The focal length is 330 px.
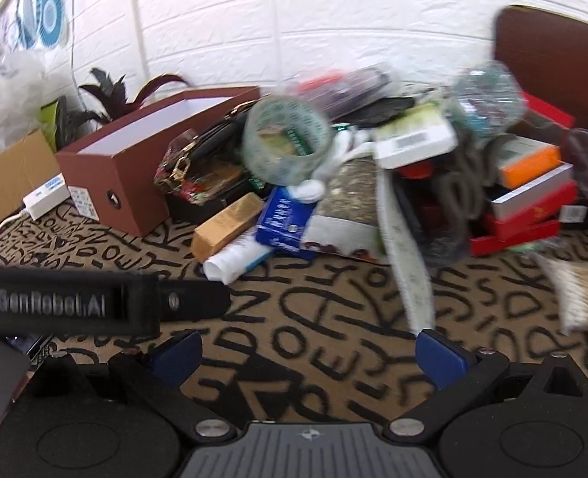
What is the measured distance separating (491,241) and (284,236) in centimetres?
18.9

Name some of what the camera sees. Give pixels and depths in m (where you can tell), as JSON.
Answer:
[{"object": "blue packet", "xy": [283, 222], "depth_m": 0.309}, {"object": "dark plant", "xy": [117, 102], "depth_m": 0.516}, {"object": "white strip", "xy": [406, 248]}, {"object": "power strip", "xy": [45, 197], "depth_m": 0.482}, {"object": "gold box", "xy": [227, 226], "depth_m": 0.296}, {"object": "white tube", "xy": [238, 259], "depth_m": 0.286}]

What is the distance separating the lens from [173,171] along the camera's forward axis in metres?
0.321

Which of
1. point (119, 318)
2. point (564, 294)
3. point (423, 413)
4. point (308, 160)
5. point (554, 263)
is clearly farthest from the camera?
point (308, 160)

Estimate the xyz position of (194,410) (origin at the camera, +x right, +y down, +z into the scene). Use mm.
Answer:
(-22, 36, 62)

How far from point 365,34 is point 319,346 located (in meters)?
0.411

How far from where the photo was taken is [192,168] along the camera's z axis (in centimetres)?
31.7

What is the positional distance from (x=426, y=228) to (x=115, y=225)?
37.1 cm

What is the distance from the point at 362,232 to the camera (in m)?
0.278

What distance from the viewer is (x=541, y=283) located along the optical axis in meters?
0.236

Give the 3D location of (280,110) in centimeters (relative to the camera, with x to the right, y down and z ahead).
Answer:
(-1.6, -14.3, 34.8)

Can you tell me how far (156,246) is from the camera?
353 millimetres

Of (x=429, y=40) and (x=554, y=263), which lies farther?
(x=429, y=40)

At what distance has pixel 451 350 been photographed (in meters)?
0.099

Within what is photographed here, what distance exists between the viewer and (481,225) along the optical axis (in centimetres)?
26.7

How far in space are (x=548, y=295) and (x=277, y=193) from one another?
284 millimetres

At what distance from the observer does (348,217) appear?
0.284m

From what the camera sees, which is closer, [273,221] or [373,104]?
[273,221]
